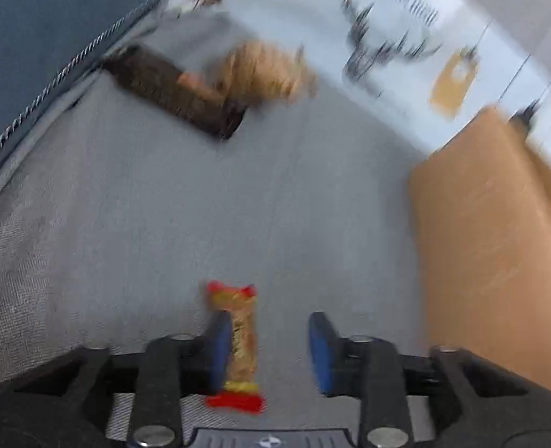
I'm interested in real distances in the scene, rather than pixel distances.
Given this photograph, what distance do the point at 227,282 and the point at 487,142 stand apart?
0.883 feet

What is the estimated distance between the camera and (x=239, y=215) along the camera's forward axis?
258 millimetres

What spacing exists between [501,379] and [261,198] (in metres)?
0.221

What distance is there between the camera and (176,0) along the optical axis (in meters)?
0.377

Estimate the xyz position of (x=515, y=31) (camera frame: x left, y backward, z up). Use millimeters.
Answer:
(-412, -529, 330)

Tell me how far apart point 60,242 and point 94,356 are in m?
0.116

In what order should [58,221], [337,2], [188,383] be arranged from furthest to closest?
[337,2] > [58,221] > [188,383]

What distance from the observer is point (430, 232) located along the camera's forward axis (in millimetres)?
356

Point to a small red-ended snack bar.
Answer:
(238, 343)

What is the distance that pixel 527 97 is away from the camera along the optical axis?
1.926 ft

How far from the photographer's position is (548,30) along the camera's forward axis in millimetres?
520

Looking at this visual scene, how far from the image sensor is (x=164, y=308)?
0.193m

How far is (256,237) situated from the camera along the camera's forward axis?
255 millimetres

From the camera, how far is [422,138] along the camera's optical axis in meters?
0.521

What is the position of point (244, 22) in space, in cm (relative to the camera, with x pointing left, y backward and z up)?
(3.7, -44.0, 24.6)

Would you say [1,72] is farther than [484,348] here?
No

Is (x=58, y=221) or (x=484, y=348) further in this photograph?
(x=484, y=348)

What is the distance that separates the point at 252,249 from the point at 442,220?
0.641 feet
